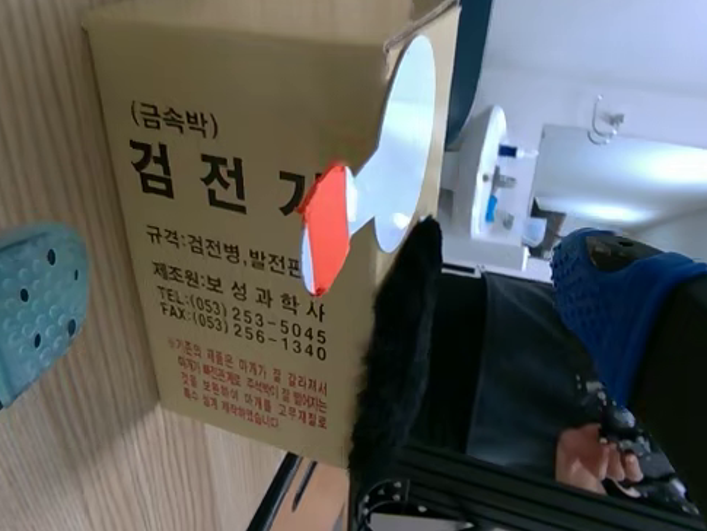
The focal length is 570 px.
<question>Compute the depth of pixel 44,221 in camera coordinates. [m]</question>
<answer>about 0.18m</answer>
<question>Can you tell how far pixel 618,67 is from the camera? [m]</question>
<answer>about 2.33m</answer>
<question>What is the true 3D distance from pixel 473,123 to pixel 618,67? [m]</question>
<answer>about 0.67m</answer>
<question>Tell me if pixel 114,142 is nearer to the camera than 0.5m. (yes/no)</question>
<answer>yes</answer>
